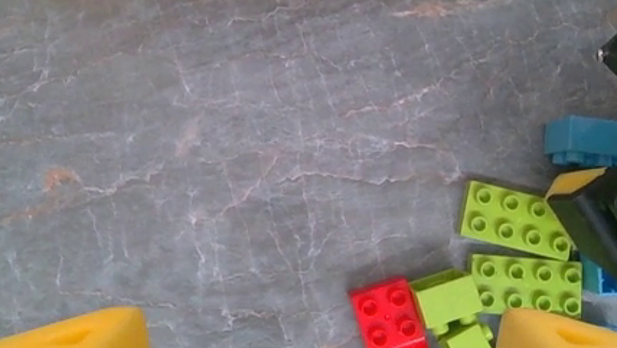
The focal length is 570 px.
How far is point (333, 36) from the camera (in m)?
0.340
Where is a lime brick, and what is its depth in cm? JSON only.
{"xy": [505, 217], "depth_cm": 32.1}
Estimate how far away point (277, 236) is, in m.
0.322
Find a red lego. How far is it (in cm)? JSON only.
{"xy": [384, 306], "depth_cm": 30.1}
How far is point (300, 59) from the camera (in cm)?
33.7
